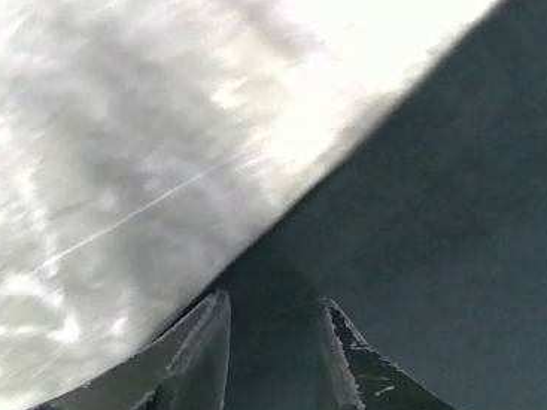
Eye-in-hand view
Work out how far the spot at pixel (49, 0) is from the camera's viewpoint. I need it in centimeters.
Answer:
The camera is 11.0 centimeters from the spot at pixel (49, 0).
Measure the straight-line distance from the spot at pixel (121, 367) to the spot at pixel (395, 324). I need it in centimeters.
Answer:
Around 10.3 centimeters.
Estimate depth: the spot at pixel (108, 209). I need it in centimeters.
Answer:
13.2 centimeters, roughly.
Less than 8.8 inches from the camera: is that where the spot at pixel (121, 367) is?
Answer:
Yes
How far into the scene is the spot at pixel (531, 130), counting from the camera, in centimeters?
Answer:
Maybe 15.7 centimeters.
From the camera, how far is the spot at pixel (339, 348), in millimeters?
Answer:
Close to 104 millimeters.
